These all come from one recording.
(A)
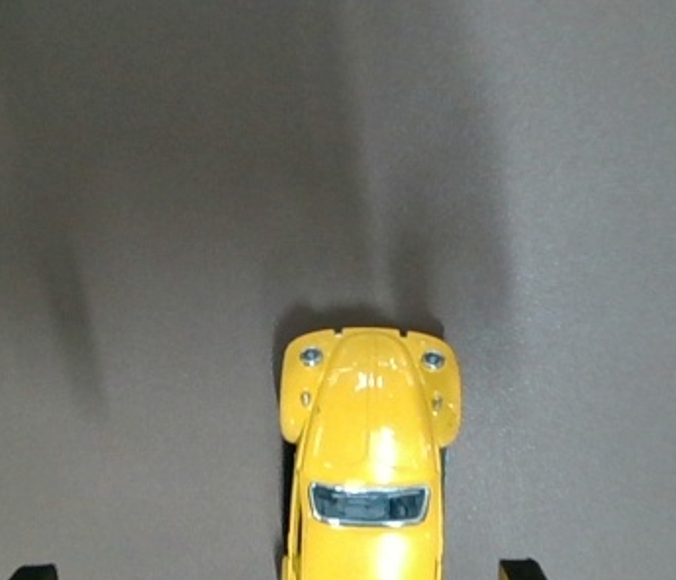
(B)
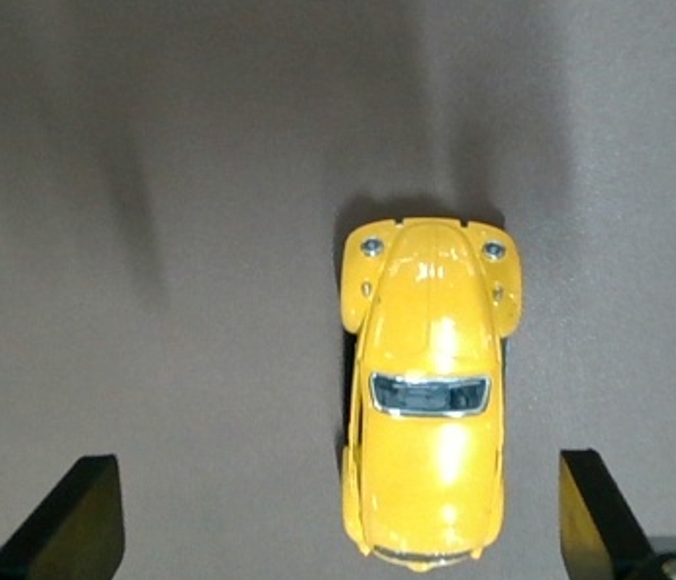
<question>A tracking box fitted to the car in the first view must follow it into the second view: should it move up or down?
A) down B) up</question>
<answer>B</answer>
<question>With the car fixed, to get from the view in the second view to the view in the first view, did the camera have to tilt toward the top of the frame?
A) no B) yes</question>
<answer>B</answer>
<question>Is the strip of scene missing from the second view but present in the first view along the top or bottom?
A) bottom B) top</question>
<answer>B</answer>
